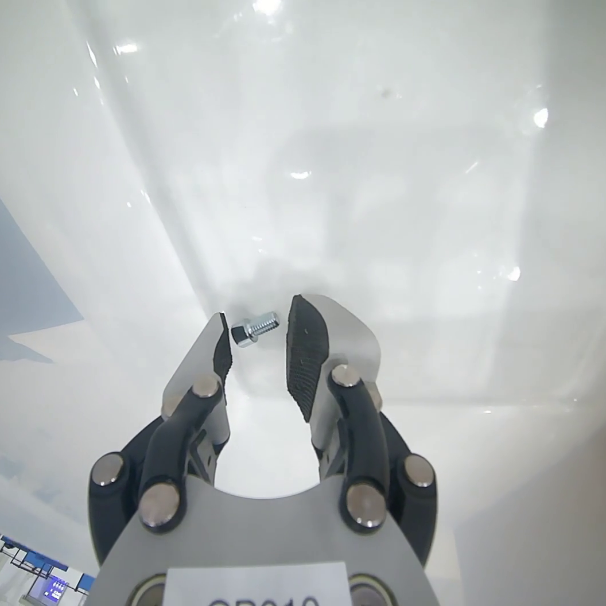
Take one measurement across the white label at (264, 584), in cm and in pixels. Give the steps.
True size: about 3.2 cm
Edges: (165, 584), (348, 584)
Apparent size = 348 - 165 = 183 px
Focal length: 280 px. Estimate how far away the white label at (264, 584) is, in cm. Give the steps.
Depth = focal length * true size / apparent size = 280 * 3.2 / 183 = 4.9 cm
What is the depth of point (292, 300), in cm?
12.7
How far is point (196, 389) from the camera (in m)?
0.085
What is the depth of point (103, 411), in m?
0.242
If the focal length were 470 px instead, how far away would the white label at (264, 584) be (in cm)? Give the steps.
Depth = focal length * true size / apparent size = 470 * 3.2 / 183 = 8.2 cm
